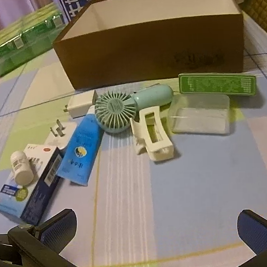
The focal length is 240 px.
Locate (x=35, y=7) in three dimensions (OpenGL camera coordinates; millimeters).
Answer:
(-686, 873, -1459)

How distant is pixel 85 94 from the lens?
1.472 ft

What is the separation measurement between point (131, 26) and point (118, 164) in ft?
0.732

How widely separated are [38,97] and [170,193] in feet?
1.299

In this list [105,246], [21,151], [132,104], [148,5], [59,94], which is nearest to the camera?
[105,246]

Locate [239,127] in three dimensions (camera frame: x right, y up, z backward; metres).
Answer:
(0.151, 0.010, -0.332)

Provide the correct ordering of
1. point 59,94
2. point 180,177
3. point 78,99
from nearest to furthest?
point 180,177 < point 78,99 < point 59,94

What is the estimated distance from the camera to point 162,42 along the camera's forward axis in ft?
1.307

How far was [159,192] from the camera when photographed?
0.979 ft

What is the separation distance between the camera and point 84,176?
0.344 metres

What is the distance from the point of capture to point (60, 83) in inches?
21.75

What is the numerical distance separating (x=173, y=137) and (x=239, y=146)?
9.6cm

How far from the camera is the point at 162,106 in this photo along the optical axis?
40.6 centimetres

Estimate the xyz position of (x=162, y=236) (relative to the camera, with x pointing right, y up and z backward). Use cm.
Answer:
(3.1, -11.4, -25.7)

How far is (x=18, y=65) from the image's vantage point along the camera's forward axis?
70.1 centimetres

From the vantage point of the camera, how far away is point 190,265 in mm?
227

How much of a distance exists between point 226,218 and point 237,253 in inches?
1.67

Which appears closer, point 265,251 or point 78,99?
point 265,251

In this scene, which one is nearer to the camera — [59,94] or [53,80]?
[59,94]

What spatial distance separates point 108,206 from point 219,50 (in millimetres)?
305

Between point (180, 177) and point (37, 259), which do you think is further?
point (180, 177)

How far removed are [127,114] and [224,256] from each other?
23.6 cm

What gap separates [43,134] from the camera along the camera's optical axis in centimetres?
44.8
